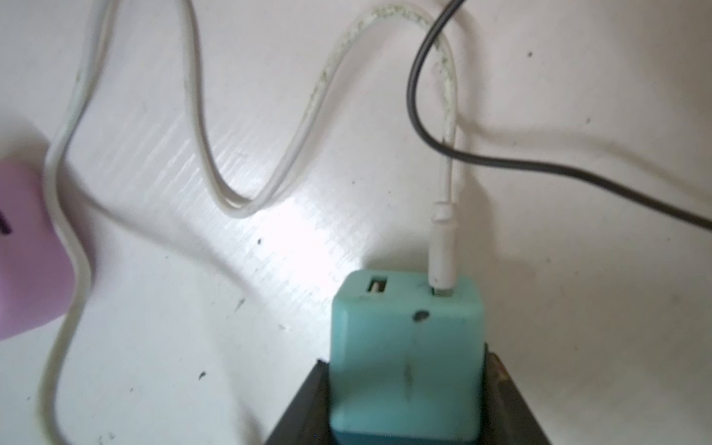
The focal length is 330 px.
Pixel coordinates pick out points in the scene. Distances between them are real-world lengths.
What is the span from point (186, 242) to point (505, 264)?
0.109 meters

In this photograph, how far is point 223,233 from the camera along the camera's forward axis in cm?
12.2

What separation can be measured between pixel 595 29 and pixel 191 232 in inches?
5.59

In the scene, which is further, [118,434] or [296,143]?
[118,434]

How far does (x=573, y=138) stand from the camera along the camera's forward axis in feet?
0.292

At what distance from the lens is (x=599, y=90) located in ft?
0.278

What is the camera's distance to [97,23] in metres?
0.117

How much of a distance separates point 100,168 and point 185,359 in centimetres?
7.1

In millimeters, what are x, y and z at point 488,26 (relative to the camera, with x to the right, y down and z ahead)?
(39, -53, 88)

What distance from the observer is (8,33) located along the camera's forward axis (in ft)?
0.414

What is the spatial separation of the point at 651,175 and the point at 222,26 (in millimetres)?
138

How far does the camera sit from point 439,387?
83 millimetres

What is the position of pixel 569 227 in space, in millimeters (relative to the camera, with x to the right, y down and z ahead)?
(66, 1, 94)

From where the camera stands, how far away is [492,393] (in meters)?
0.081

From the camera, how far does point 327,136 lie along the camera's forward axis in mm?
106

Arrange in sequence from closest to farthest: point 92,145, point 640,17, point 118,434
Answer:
point 640,17 < point 92,145 < point 118,434

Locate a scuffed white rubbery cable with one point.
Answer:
(193,69)

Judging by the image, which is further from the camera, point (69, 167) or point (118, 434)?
point (118, 434)
